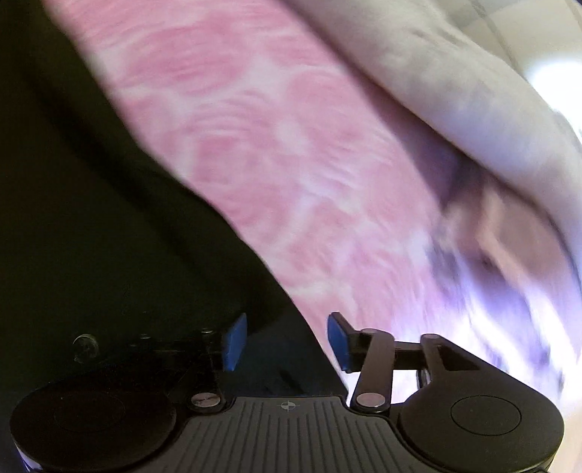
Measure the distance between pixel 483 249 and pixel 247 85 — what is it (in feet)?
1.055

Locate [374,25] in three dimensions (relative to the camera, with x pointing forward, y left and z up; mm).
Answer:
(273, -107, 270)

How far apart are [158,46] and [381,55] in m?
0.263

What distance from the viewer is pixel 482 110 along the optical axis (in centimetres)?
27.2

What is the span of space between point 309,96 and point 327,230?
15.1 centimetres

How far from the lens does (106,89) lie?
16.6 centimetres

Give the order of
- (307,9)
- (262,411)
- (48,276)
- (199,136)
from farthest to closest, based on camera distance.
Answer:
(307,9)
(199,136)
(48,276)
(262,411)

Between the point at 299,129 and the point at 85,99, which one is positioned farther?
the point at 299,129

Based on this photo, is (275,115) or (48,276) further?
(275,115)

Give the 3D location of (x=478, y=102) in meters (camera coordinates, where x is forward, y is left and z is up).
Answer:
(0.272, -0.240, 0.174)

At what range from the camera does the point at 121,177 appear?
161 mm

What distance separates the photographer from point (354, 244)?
274 millimetres

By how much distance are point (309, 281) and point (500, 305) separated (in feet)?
1.155

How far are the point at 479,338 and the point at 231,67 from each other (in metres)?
0.552

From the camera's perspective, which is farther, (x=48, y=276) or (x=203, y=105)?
(x=203, y=105)

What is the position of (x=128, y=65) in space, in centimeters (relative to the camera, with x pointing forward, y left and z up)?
(18.3, 14.0, 15.3)

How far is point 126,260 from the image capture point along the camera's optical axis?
0.155 m

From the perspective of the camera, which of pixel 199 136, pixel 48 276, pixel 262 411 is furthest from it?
pixel 199 136

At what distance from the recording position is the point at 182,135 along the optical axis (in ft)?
0.659

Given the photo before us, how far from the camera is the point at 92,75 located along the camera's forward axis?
0.161m

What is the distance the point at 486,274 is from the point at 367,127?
0.891 ft

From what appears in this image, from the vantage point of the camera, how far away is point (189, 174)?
0.199 meters

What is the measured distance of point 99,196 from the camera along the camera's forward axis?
151mm
